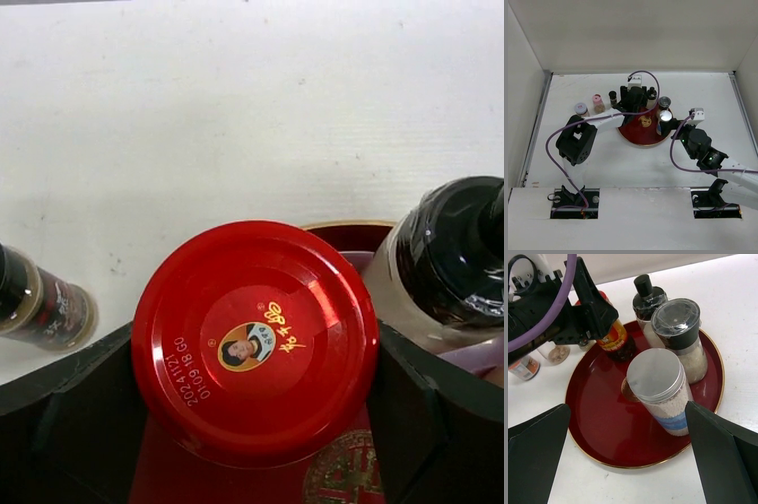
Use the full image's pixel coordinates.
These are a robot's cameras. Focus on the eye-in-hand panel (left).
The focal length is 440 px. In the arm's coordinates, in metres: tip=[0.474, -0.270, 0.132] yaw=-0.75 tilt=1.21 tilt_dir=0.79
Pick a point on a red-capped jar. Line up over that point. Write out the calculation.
Red-capped jar: pixel (256, 339)
Going straight down, the gripper lands at: (257, 326)
Gap right in the picture ≈ -0.001 m
Gap up in the picture ≈ -0.011 m
Picture right, in the arm's axes = (cos(yaw), sin(yaw)) = (cos(-0.75), sin(-0.75)) = (0.732, -0.682)
Picture up, in the arm's axes = (-sin(yaw), cos(yaw)) = (0.682, 0.732)
Move = gap right × picture right + gap up × picture up = -0.001 × (0.732, -0.682) + (-0.011) × (0.682, 0.732) = (-0.008, -0.007) m
Goal = tip + move = (0.474, -0.270) + (-0.008, -0.007) = (0.466, -0.277) m
Distance to move = √((-0.008)² + (-0.007)²) = 0.011 m
Already lined up (within 0.02 m)? 0.011 < 0.02, so yes
